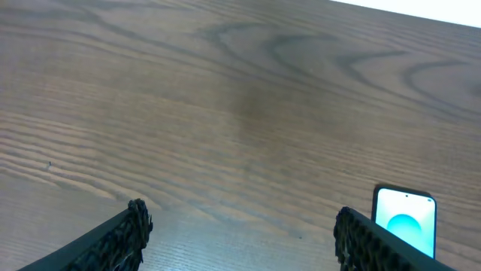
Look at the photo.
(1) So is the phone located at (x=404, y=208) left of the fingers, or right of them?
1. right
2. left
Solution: 1.
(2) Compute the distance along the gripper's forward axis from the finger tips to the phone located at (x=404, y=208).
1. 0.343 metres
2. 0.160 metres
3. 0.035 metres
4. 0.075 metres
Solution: 2.
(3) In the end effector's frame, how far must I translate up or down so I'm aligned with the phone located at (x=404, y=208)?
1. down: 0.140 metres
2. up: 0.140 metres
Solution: 1.
